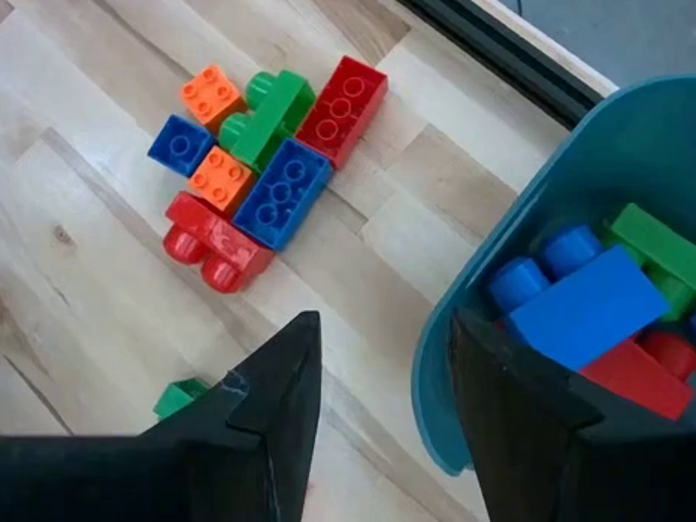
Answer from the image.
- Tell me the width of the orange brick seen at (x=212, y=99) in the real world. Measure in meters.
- About 0.031 m
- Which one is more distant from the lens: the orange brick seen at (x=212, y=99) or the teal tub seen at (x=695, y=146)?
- The orange brick
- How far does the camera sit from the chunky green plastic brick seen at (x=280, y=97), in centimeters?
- About 29.6 cm
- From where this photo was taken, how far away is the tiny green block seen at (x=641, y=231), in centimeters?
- About 25.5 cm
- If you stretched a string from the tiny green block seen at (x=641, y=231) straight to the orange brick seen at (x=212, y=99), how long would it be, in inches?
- About 10.5 in
